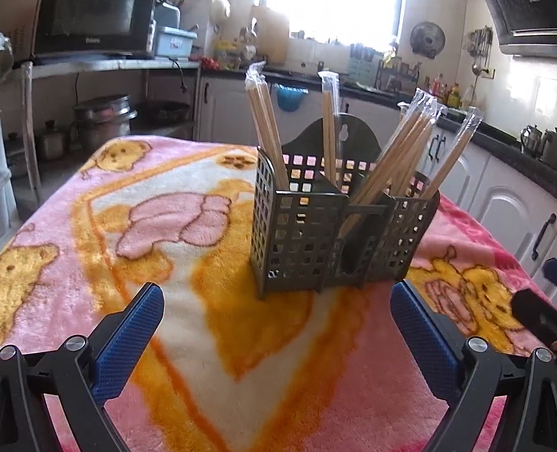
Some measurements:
Point (512, 225) lies at a distance from the blanket at (228, 352) of about 801 mm.
When point (322, 229) and the blanket at (228, 352) are compared by camera distance, the farther is point (322, 229).
A string stretched from point (322, 229) to point (294, 214) would measure 31 mm.
Point (232, 429) and point (252, 394) sit about 32 mm from each other.
